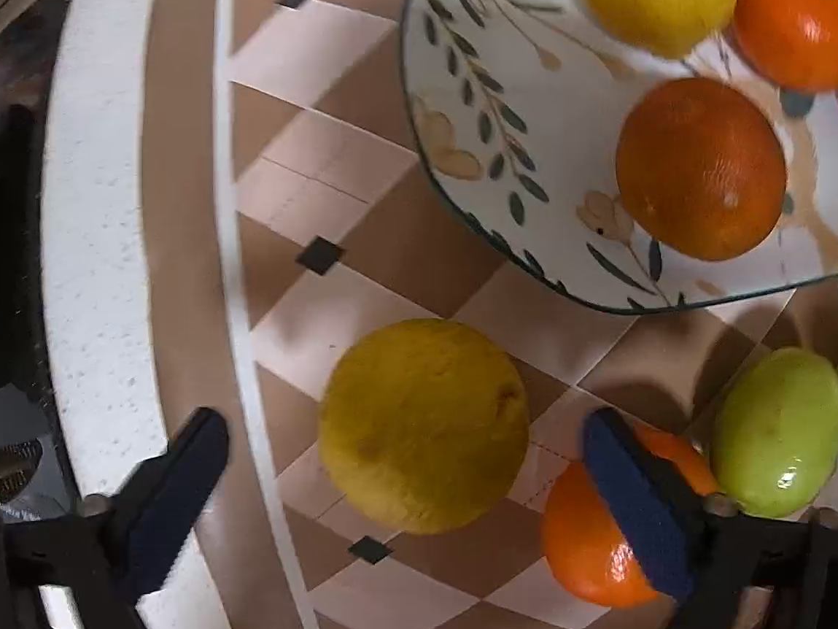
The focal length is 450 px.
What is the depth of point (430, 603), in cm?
15.4
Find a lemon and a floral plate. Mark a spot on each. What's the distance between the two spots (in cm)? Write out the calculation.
Lemon: pixel (421, 416), depth ≈ 10.0 cm
Floral plate: pixel (523, 93), depth ≈ 14.5 cm
Offset in the image plane ≈ 10.5 cm
Depth offset = 14.5 - 10.0 = 4.5 cm
Straight-line distance = √(offset in the image plane² + depth offset²) = √(10.5² + 4.5²) = 11.4 cm
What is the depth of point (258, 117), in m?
0.169
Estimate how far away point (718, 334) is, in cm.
14.0
